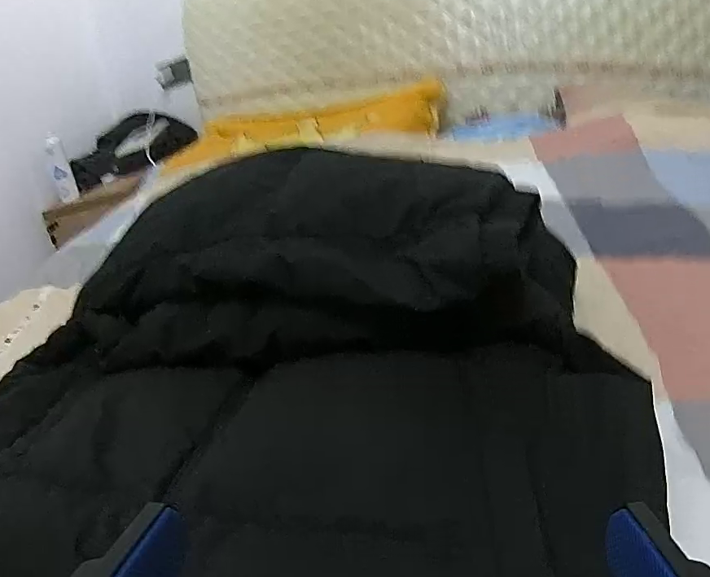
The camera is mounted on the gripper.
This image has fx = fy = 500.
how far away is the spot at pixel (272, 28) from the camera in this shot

It's 117.8cm away.

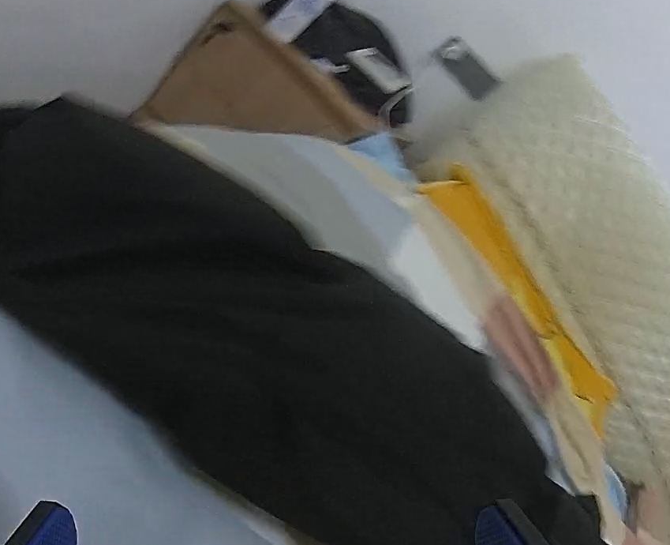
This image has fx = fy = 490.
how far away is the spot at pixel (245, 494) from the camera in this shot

It's 19.4cm away.

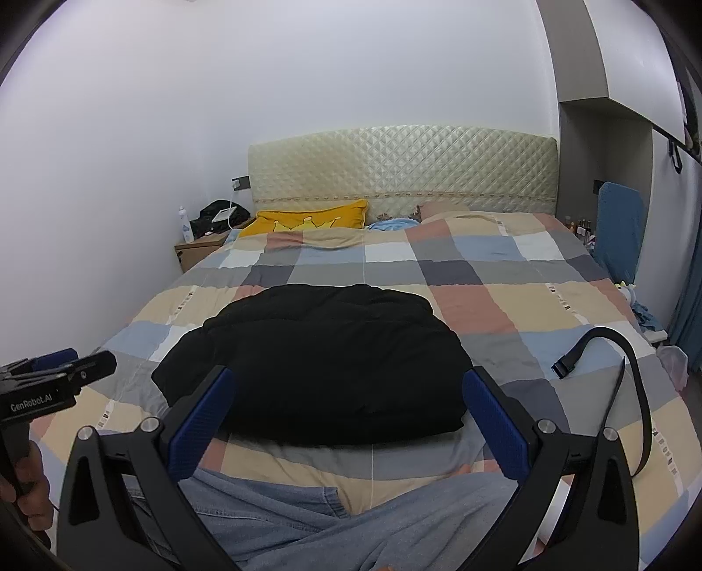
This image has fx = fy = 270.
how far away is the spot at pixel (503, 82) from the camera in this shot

It's 94.9cm away.

